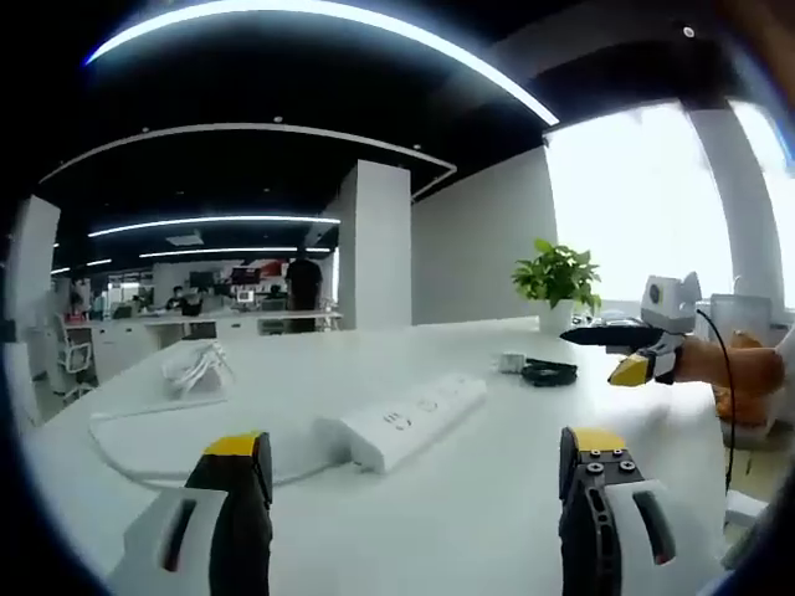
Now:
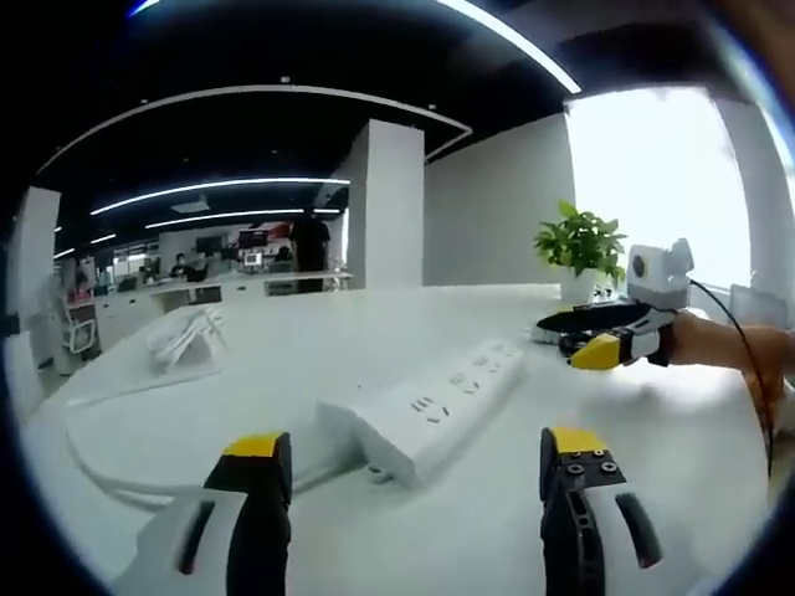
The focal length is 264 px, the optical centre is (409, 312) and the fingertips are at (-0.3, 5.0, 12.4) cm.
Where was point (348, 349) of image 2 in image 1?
[340, 381]
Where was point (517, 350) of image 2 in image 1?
[477, 378]
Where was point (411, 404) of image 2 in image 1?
[384, 417]
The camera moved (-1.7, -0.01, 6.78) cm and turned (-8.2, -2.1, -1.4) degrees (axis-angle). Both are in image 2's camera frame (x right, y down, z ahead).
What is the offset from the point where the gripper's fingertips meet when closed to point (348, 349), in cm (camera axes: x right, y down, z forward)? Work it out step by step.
In image 1: (340, 381)
Lens distortion: small
Corrected for the turn = (340, 381) rotated by (8.2, 2.1, 1.4) degrees = (351, 340)
Disparity in y = 340 - 349 = -9 px, too small to triangulate
Depth ≈ 35.4 cm
Right of the camera ≈ -8.5 cm
Down from the camera ≈ 5.1 cm
From the fingertips = (right, down, depth) - fingertips = (-8.5, 5.1, 35.4) - (-0.3, 5.0, 12.4) = (-8.2, 0.1, 23.0) cm
Between the fingers? no
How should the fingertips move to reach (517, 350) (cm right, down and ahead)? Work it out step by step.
In image 1: (477, 378)
Lens distortion: too large to triangulate
Depth ≈ 27.4 cm
Right of the camera ≈ 12.0 cm
Down from the camera ≈ 4.2 cm
From the fingertips = (right, down, depth) - fingertips = (12.0, 4.2, 27.4) - (-0.3, 5.0, 12.4) = (12.3, -0.8, 15.0) cm
Between the fingers? no
